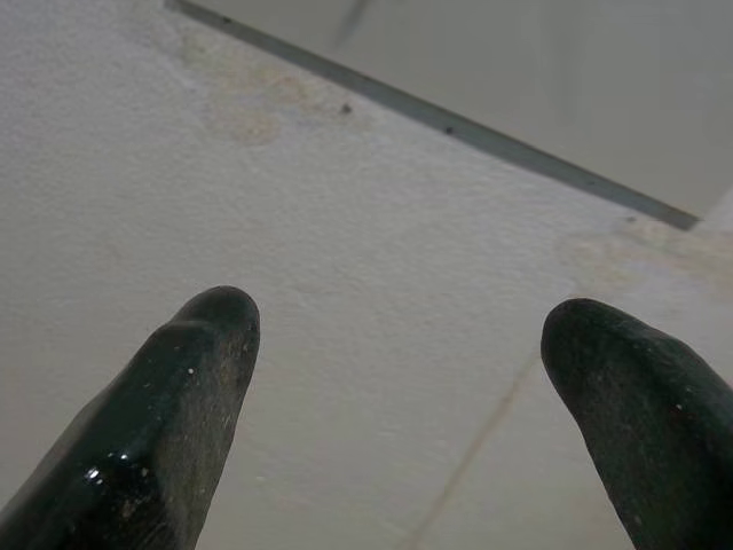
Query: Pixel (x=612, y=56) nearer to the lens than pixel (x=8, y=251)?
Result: yes
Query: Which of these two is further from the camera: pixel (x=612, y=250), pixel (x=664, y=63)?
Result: pixel (x=612, y=250)
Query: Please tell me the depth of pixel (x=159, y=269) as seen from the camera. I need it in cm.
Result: 26.5 centimeters
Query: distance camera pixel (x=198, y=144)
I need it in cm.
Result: 22.8 centimeters
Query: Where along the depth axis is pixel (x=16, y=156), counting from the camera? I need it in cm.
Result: 23.0 centimeters
